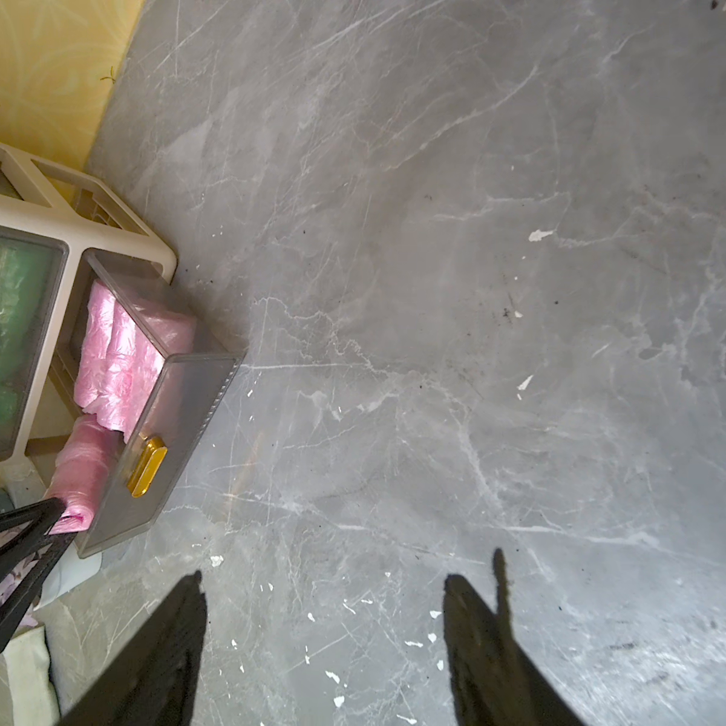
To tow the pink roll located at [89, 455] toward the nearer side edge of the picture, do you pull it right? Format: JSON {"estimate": "no"}
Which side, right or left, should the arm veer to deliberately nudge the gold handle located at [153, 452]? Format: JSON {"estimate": "left"}
